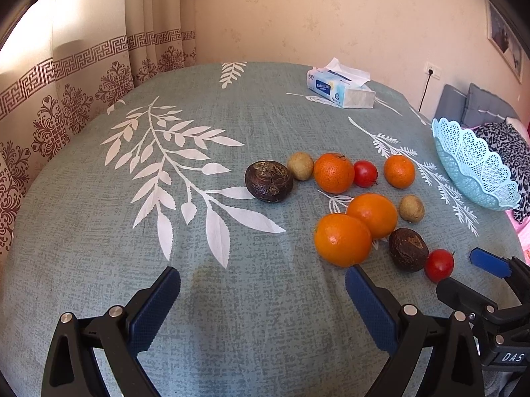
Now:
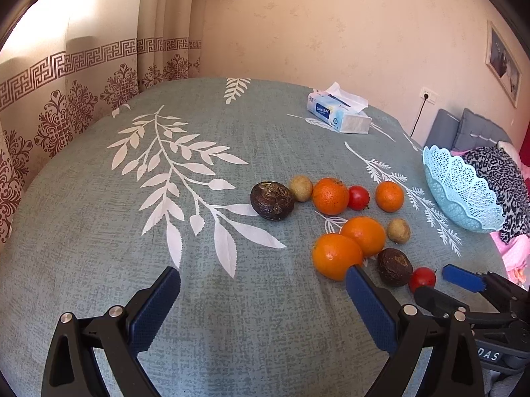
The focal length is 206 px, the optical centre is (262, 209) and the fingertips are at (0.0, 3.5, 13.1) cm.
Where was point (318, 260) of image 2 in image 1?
[321, 244]
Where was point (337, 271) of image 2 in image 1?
[343, 257]
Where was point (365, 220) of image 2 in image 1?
[374, 198]
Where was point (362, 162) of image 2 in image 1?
[368, 137]
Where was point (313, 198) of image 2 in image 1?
[314, 175]
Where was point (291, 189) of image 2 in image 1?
[289, 167]
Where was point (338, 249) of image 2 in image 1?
[343, 231]
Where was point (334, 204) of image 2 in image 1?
[338, 180]
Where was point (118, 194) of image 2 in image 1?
[111, 189]
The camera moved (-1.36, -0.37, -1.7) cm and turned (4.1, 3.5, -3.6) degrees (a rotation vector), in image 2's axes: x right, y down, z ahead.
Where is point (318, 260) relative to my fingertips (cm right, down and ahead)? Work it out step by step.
Same point in image 1: (321, 244)
Lens distortion: too large to triangulate
Estimated depth ≈ 14.1 cm
Right of the camera ≈ 4.1 cm
Down from the camera ≈ 3.7 cm
From the fingertips = (right, down, depth) - fingertips = (4.1, 3.7, 14.1) - (0.0, 3.5, 13.1) = (4.1, 0.2, 1.0) cm
Would closing now pinch that exact spot? maybe
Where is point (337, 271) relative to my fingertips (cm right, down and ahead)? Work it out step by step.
Same point in image 1: (343, 257)
Lens distortion: too large to triangulate
Estimated depth ≈ 13.6 cm
Right of the camera ≈ 5.5 cm
Down from the camera ≈ 4.5 cm
From the fingertips = (right, down, depth) - fingertips = (5.5, 4.5, 13.6) - (0.0, 3.5, 13.1) = (5.5, 1.0, 0.5) cm
Would closing now pinch that exact spot? no
